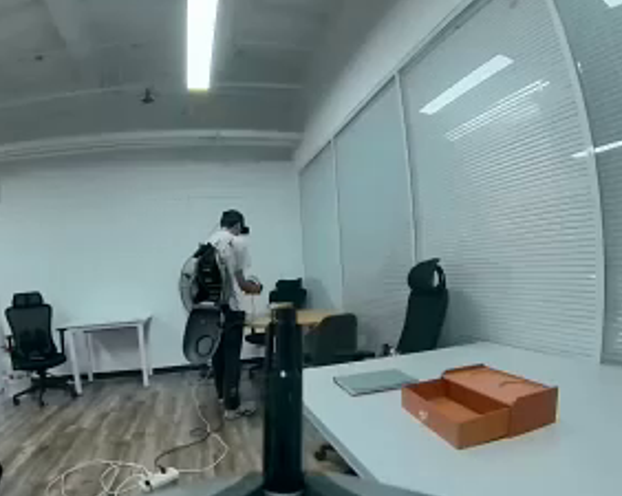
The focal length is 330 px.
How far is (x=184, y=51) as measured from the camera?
342.1 cm

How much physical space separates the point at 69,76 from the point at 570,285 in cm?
494.5

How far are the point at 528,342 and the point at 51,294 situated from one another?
14.912 feet

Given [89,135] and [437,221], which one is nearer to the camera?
[437,221]

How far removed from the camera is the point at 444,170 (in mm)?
1794

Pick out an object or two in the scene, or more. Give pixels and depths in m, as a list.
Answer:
- dark pen [281,419]: 0.093 m

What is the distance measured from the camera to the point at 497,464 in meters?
0.461

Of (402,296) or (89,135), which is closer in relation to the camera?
(402,296)

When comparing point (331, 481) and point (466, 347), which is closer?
point (331, 481)

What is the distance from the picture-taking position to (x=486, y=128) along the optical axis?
1496mm

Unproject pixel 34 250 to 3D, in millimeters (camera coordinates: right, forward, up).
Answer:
(-3338, 3317, 97)

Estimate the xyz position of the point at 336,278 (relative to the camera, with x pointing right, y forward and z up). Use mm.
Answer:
(249, 3232, -297)

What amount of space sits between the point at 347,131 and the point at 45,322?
373.2 centimetres

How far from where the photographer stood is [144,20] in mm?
2843

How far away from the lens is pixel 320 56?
10.958 ft

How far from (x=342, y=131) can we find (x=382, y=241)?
3.881ft

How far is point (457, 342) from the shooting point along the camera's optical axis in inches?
65.56

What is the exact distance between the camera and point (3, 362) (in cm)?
294.4
